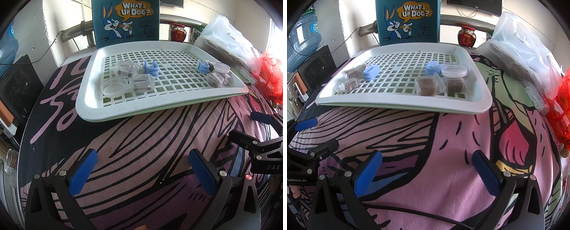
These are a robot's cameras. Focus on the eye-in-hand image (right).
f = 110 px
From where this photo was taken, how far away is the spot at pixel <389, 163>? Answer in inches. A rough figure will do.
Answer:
4 in, roughly.
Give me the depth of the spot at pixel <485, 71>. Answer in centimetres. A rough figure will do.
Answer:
Roughly 23 cm from the viewpoint.
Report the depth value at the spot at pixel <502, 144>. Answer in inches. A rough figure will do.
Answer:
Roughly 5 in.
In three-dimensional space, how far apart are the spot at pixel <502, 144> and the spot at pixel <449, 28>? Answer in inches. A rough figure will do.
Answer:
Close to 23 in.
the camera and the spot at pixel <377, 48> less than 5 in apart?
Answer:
No.
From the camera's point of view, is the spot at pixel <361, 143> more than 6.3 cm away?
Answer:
Yes.
